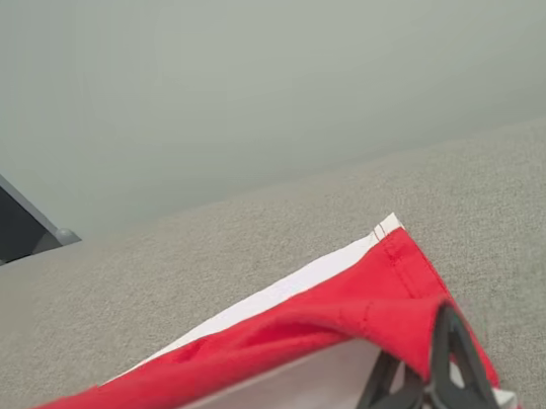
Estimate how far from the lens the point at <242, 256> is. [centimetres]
Around 39.3 cm.
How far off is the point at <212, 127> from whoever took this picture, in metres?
I'd estimate 0.810 m.
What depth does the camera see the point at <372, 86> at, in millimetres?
Maybe 686 mm.
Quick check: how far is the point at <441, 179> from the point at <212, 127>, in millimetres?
About 507 mm, straight-line.
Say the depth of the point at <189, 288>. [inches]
15.3 in or so.
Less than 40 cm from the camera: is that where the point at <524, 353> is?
Yes
